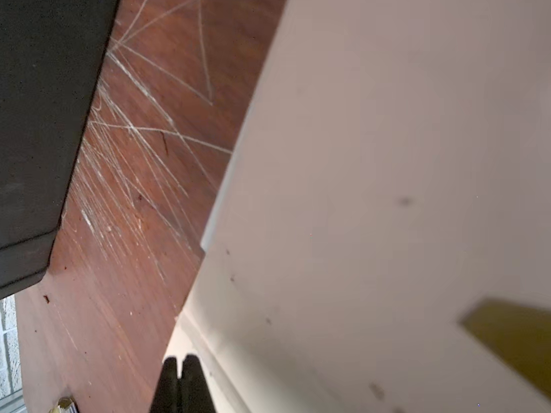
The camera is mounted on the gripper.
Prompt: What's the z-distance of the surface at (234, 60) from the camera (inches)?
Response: 3.1 in

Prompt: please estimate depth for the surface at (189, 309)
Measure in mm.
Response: 118 mm

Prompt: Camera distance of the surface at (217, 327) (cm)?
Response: 11.0 cm

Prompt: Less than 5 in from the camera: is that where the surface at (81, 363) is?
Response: no

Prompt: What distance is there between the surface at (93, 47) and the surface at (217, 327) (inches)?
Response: 3.9 in

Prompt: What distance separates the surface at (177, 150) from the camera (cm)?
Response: 10.0 cm

